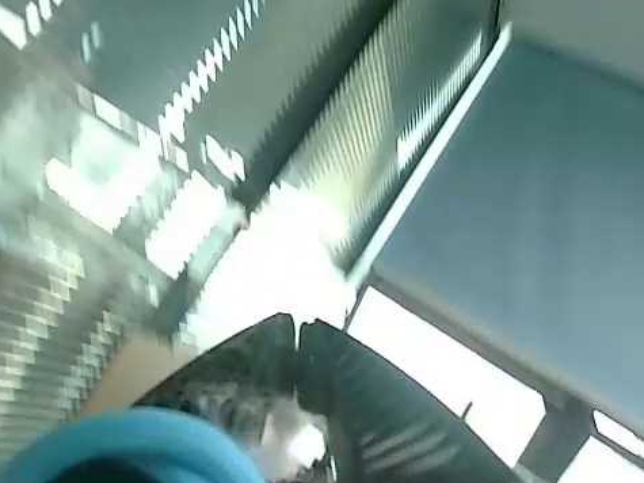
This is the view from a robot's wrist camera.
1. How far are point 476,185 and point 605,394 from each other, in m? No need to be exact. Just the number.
0.70
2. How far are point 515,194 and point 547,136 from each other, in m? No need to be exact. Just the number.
0.19
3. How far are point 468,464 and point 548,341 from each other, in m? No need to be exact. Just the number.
1.82
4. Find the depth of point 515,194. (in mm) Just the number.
1815
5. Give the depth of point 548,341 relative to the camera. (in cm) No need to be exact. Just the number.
177
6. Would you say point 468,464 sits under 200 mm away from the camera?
Yes
